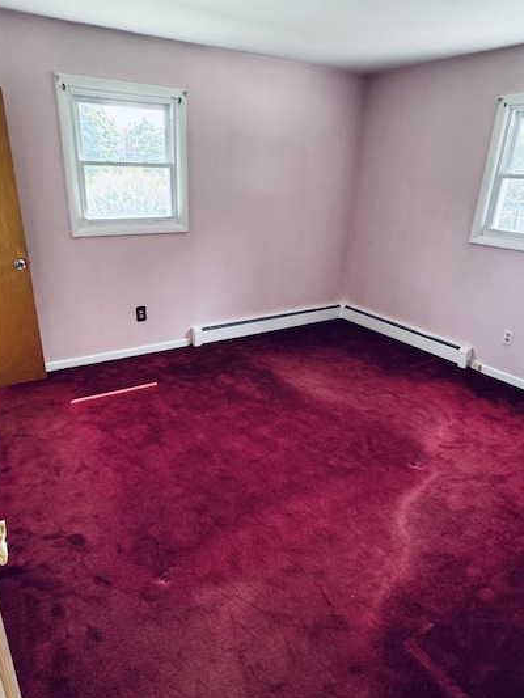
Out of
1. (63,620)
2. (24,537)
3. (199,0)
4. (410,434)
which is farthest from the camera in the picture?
(410,434)

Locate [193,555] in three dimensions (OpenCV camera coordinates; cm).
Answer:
(-29, 87, 191)

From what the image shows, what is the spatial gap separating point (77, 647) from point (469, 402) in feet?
9.22

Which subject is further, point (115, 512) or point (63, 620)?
point (115, 512)

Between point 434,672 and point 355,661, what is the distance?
258 mm

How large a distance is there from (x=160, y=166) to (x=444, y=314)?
2.62m

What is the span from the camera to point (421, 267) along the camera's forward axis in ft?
13.5

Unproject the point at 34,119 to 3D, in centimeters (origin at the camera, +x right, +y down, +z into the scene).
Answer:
(-147, -148, 290)

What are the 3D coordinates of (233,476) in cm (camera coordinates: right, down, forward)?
(-15, 67, 241)

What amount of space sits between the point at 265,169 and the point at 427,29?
1.56 metres

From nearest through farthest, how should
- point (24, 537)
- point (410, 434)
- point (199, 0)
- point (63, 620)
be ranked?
point (63, 620)
point (24, 537)
point (199, 0)
point (410, 434)

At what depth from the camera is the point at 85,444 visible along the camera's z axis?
2.59 meters

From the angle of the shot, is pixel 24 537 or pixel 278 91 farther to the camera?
pixel 278 91

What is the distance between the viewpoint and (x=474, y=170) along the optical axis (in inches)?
141

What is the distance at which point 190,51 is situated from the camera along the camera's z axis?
10.8 ft

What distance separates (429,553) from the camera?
202 centimetres

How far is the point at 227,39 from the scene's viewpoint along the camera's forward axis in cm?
316

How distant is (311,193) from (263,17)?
179cm

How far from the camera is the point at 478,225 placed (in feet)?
11.9

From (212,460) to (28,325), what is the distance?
1694 millimetres

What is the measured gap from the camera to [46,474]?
2.33m

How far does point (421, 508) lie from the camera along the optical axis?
227cm
